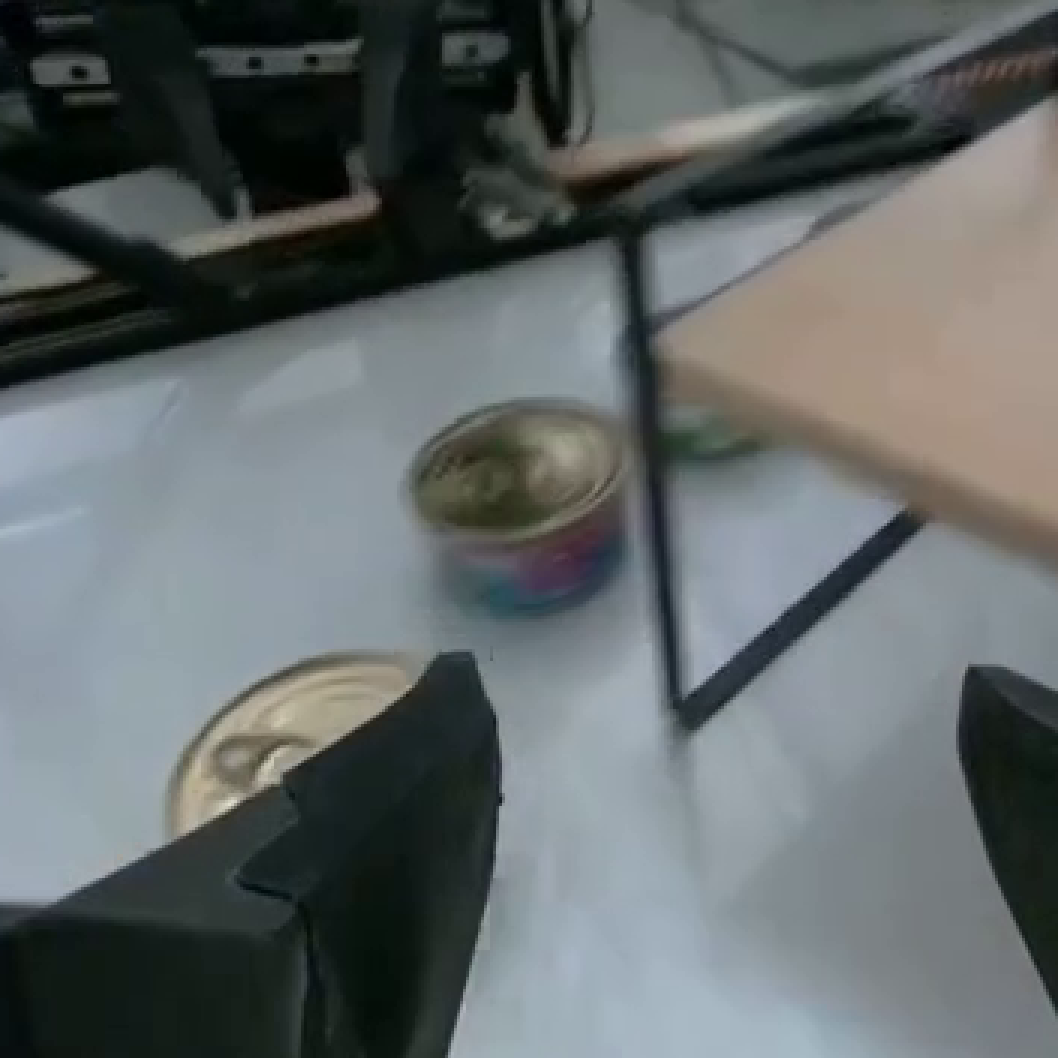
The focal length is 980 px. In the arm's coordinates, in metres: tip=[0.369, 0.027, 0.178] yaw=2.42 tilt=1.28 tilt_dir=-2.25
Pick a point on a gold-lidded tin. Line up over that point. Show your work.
Gold-lidded tin: at (317, 698)
Spot straight below the gripper: below the picture
Offset right in the picture ≈ -0.128 m
Offset up in the picture ≈ 0.130 m
Picture right, in the arm's axes = (cos(yaw), sin(yaw)) = (cos(2.42), sin(2.42)) = (-0.751, 0.661)
Picture up, in the arm's axes = (-sin(yaw), cos(yaw)) = (-0.661, -0.751)
Move = offset right × picture right + offset up × picture up = -0.128 × (-0.751, 0.661) + 0.130 × (-0.661, -0.751) = (0.010, -0.182) m
Target = tip + move = (0.369, 0.027) + (0.010, -0.182) = (0.379, -0.155) m
Distance to move = √(0.010² + (-0.182)²) = 0.182 m
Lined up already (within 0.02 m)? 0.182 ≥ 0.02, so no
